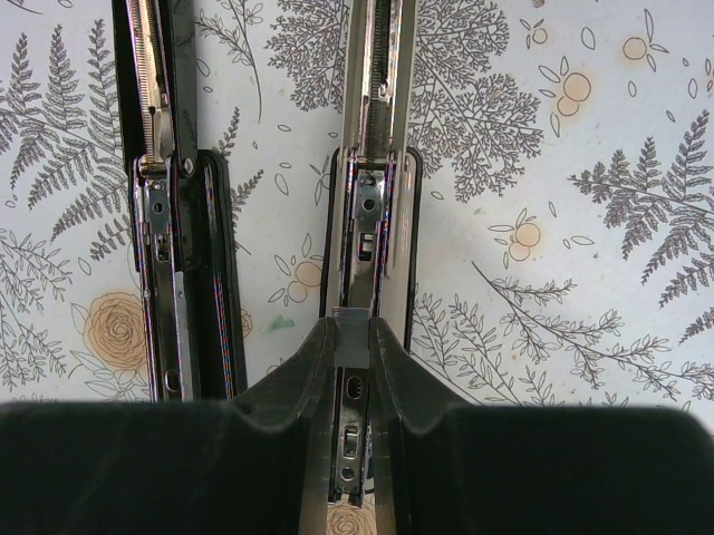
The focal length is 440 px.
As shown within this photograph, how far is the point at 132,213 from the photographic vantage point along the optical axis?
0.554 ft

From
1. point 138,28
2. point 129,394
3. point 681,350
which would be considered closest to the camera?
point 138,28

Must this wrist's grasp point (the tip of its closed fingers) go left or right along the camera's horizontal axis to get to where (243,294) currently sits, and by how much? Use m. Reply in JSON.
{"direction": "left", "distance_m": 0.051}

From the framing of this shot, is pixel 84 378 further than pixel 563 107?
Yes

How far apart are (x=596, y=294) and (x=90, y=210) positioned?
0.228 metres

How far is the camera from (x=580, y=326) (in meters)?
0.184

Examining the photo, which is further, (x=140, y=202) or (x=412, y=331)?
(x=412, y=331)

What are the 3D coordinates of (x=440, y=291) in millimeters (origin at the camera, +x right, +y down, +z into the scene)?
(36, 8, 189)

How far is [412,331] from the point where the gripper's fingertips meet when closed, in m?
0.052

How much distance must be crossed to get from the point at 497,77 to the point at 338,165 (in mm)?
74

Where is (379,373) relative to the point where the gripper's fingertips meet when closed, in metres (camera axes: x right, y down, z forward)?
(0.006, 0.003, -0.054)

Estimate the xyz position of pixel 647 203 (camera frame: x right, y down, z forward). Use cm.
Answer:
(11.6, -2.8, 17.3)

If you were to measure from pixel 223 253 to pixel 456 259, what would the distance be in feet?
0.328

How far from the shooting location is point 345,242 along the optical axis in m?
0.161

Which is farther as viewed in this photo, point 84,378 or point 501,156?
point 84,378

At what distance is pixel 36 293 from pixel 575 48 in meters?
0.265

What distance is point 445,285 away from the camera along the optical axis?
0.189 meters

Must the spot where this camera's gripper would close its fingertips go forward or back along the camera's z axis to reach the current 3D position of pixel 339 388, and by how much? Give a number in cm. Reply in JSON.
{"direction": "forward", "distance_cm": 2.3}

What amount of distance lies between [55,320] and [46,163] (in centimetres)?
7.6

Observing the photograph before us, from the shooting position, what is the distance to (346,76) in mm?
163

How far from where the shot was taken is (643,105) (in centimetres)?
16.7

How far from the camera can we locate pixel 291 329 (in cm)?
20.0

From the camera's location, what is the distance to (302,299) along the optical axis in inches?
7.77

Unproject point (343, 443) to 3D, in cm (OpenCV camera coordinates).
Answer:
(-0.6, 6.9, 17.6)

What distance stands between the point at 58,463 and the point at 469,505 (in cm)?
3.0

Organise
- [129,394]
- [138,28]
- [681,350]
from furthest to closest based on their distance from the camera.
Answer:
1. [129,394]
2. [681,350]
3. [138,28]

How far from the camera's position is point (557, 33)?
167 millimetres
